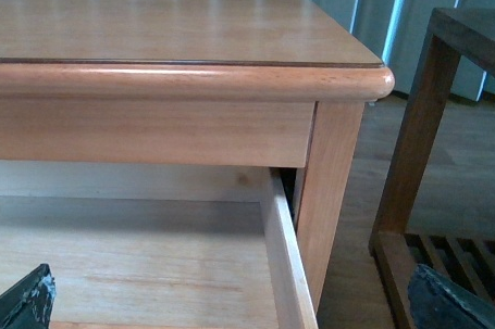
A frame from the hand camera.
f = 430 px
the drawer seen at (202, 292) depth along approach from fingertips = 21.7 centimetres.
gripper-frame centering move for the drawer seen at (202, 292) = Right: 0.5 centimetres / down: 22.2 centimetres.
